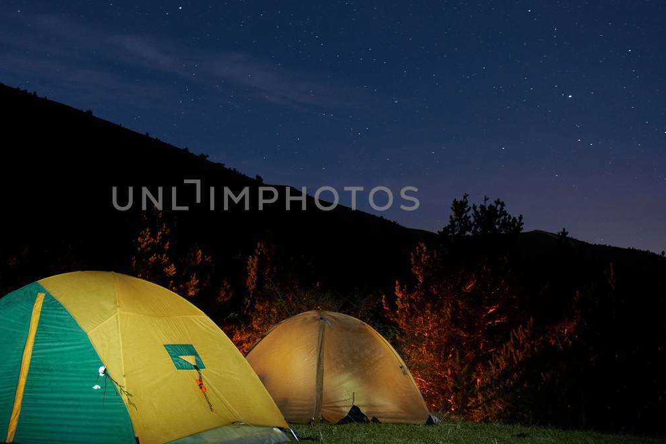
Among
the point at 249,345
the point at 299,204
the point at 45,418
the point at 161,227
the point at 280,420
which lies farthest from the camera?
the point at 299,204

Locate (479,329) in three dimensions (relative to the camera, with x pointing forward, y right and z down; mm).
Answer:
(16015, 3553, 2655)

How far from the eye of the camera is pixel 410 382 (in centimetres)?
1080

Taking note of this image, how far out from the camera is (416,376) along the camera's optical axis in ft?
48.9

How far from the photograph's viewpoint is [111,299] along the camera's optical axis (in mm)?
6645

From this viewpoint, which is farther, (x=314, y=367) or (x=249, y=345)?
(x=249, y=345)

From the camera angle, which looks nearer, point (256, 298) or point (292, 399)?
point (292, 399)

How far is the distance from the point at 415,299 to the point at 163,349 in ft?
33.8

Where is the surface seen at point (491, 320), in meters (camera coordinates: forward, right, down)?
(16.31, 3.91, 2.47)

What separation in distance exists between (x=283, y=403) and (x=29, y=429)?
184 inches

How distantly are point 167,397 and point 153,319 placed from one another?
0.88m

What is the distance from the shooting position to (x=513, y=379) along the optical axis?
43.0 feet

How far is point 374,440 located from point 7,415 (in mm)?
4593

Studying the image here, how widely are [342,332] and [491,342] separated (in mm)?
6990

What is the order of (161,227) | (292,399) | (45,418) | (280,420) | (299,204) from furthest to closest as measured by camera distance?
(299,204) > (161,227) > (292,399) > (280,420) > (45,418)

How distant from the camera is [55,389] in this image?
615 centimetres

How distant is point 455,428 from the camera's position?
10.2 meters

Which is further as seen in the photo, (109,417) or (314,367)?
(314,367)

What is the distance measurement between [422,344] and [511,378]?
9.23 ft

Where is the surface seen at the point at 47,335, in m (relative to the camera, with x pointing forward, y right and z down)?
(6.32, -2.99, 1.20)

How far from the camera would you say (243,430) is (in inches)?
279

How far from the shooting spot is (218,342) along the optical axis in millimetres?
7635

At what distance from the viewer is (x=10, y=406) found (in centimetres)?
605
